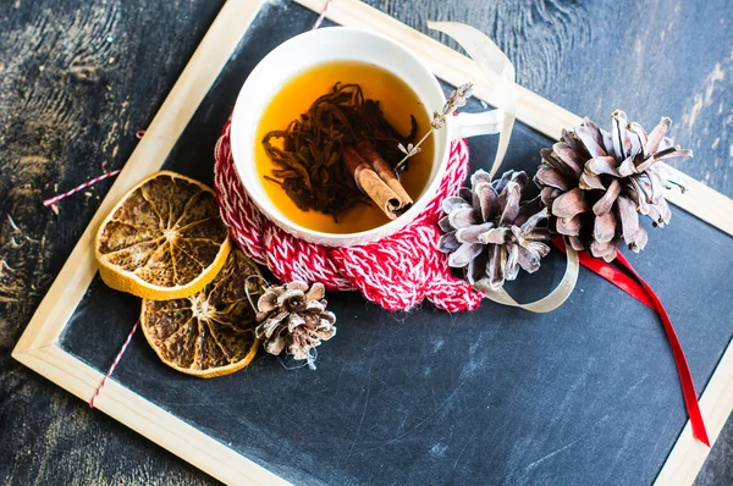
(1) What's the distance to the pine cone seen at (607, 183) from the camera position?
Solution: About 0.438 meters from the camera.
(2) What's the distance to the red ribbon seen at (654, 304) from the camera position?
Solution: About 0.473 meters from the camera.
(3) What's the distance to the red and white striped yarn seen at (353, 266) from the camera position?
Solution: About 0.447 meters from the camera.
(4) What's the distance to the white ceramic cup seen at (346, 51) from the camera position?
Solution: About 0.442 meters from the camera.
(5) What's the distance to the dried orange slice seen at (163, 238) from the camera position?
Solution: About 0.463 meters from the camera.
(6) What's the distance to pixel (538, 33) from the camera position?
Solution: About 0.508 meters from the camera.
